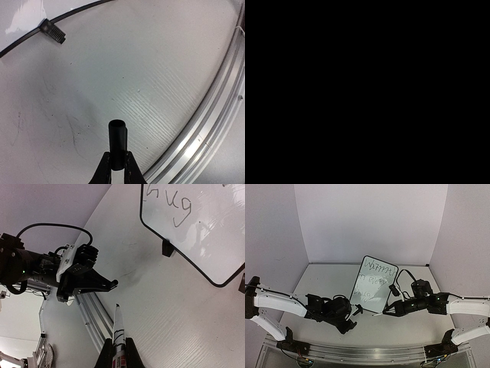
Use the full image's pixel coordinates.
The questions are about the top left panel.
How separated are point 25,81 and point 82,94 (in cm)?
8.6

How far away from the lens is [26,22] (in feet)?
0.334

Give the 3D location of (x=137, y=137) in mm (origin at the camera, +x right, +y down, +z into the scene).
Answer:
(25, 63, 166)

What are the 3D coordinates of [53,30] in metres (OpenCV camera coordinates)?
(-0.074, -0.066, 0.123)

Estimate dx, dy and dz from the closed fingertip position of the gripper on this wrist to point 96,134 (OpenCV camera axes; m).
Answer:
(-0.029, 0.006, 0.065)

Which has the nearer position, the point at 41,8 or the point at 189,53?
the point at 41,8

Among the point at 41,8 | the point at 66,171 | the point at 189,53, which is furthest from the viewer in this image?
the point at 189,53

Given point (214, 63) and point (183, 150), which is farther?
point (214, 63)

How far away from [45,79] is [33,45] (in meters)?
0.055

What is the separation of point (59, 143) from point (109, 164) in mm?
110

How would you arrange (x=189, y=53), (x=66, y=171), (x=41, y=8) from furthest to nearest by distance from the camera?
(x=189, y=53), (x=66, y=171), (x=41, y=8)

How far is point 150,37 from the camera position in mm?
174

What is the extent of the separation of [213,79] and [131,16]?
176 millimetres

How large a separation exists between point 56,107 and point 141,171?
0.150 metres

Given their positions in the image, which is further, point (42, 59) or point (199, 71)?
point (199, 71)

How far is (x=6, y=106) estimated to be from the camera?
0.142 m

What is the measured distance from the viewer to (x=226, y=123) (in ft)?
0.579

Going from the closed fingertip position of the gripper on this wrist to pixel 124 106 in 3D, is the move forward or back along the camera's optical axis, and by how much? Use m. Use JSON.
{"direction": "forward", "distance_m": 0.071}

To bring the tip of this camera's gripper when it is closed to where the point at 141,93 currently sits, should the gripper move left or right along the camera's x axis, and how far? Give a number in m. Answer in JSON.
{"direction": "right", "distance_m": 0.029}

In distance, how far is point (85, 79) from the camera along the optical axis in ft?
0.523

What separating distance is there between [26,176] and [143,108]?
21.7 cm

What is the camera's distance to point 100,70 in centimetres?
16.2

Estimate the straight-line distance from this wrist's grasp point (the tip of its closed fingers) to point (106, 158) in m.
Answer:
0.018

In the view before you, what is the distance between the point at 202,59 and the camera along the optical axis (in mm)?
186

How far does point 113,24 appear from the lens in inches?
6.56

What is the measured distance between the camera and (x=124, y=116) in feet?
0.539

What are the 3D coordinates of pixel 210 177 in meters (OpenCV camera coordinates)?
(0.179, 0.171, 0.171)
